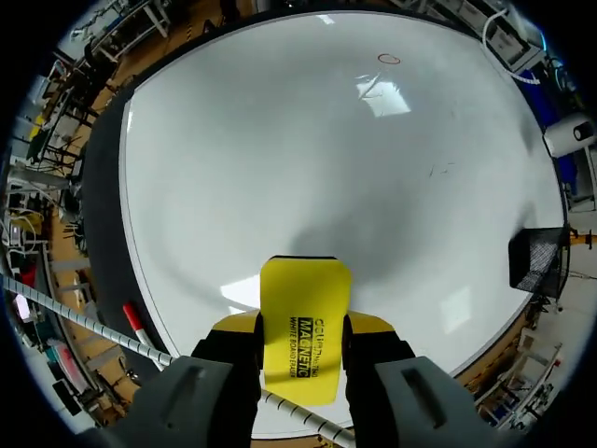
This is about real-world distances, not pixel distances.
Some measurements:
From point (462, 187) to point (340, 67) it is 18.8 centimetres.
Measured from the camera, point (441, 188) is 15.8 centimetres away.
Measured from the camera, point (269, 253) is 16.1 centimetres away.
